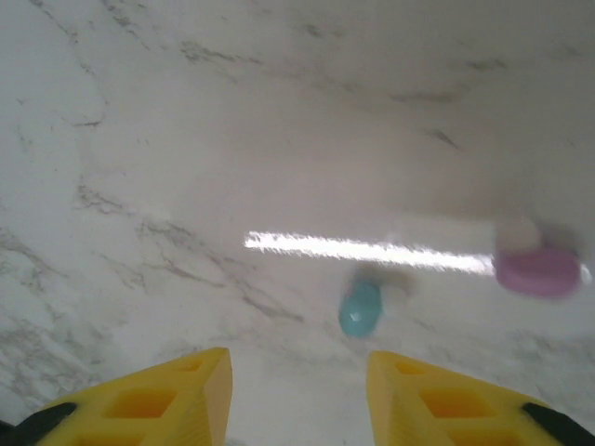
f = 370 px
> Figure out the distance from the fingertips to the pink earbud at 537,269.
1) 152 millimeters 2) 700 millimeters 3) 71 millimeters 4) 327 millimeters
3)
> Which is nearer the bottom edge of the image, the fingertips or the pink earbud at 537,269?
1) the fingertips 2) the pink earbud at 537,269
1)
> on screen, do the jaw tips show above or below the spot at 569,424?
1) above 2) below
1)
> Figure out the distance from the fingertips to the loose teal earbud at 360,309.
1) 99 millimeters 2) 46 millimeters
2)
